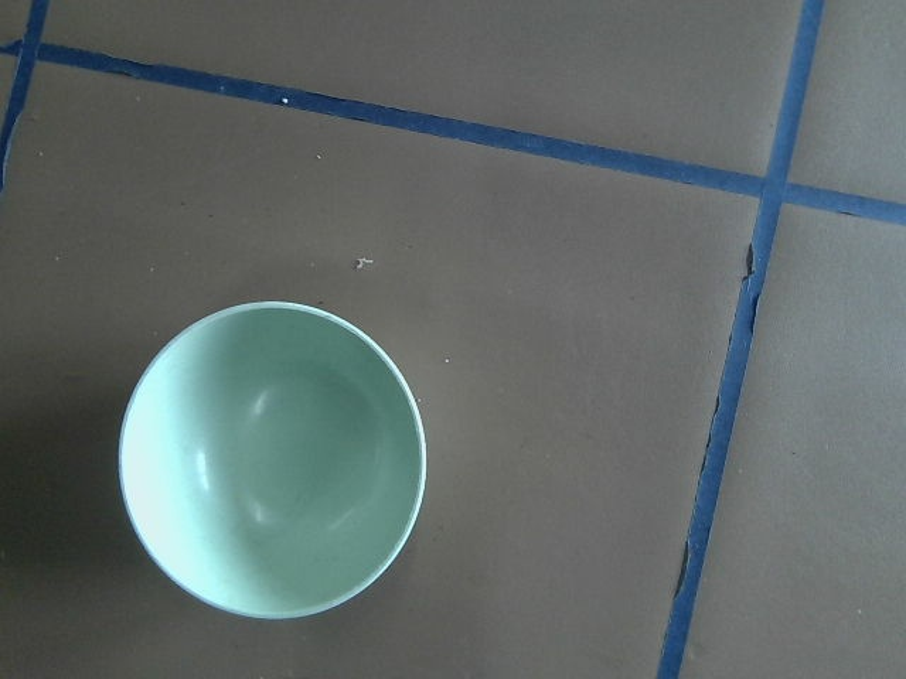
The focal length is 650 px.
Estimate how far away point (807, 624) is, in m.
0.314
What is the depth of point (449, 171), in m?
0.336
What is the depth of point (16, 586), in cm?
34.4
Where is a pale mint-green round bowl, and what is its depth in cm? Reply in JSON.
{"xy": [272, 439], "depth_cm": 32.6}
